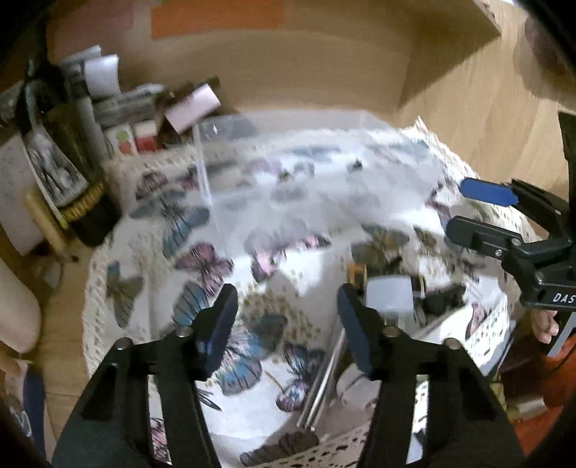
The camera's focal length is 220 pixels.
Question: What's the 3D distance the spot at pixel [256, 140] to the metal rod @ [324, 381]?
a) 7.4 cm
b) 14.9 cm
c) 30.0 cm
Answer: c

Question: whats closer to the camera the metal rod @ [324, 381] or the spot at pixel [273, 54]
a) the metal rod @ [324, 381]
b) the spot at pixel [273, 54]
Answer: a

Question: what is distance of the spot at pixel [339, 145] to the camera
a) 71.9 cm
b) 35.8 cm
Answer: b

Question: Tell me how far into the scene the spot at pixel [256, 140] sits, measured from the camera.
a) 197.2 cm
b) 105.1 cm
c) 29.9 cm
d) 56.0 cm
Answer: c

Question: I need to know which is nearer the camera, the spot at pixel [446, 311] or the spot at pixel [353, 337].
a) the spot at pixel [353, 337]
b) the spot at pixel [446, 311]
Answer: a

Question: The spot at pixel [333, 79] and the spot at pixel [446, 311]: distance?
a) 22.2 cm
b) 42.3 cm
c) 11.6 cm
d) 80.7 cm
Answer: b

Question: Which is nearer to us in this shot, the spot at pixel [333, 79] or the spot at pixel [445, 292]?
a) the spot at pixel [333, 79]
b) the spot at pixel [445, 292]
Answer: b

